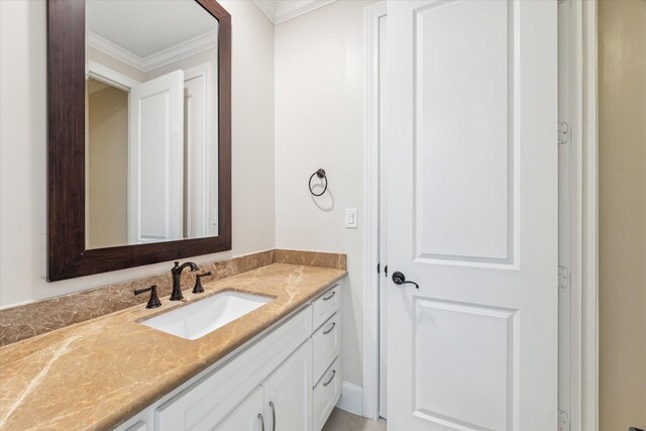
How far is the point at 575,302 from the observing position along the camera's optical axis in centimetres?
111

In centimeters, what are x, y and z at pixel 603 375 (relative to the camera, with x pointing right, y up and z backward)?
(120, -69, -114)

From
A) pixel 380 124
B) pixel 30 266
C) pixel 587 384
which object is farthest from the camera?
pixel 380 124

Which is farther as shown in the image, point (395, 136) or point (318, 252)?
point (318, 252)

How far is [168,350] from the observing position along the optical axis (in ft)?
2.47

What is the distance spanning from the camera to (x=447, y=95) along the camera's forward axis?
129cm

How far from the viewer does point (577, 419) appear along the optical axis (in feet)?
3.65

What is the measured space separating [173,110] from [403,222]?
50.0 inches

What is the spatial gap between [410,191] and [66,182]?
1.40 m

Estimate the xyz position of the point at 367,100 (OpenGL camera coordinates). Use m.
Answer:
(0.28, 0.71, -1.64)

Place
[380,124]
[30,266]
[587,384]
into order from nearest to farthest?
[30,266] < [587,384] < [380,124]

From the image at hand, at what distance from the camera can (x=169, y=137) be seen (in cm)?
127

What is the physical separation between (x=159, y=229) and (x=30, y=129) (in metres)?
0.54

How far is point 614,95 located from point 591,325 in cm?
97

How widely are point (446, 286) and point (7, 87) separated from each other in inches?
70.3

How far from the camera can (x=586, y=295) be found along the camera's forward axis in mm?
1100

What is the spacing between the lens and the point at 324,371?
1.45 m

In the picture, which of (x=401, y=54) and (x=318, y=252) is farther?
(x=318, y=252)

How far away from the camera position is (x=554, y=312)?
1.12m

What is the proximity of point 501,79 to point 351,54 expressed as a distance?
91cm

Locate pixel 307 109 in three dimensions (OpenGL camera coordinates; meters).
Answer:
(-0.11, 0.74, -1.86)

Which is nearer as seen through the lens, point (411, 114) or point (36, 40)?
point (36, 40)

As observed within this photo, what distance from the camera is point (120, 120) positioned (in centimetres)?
108
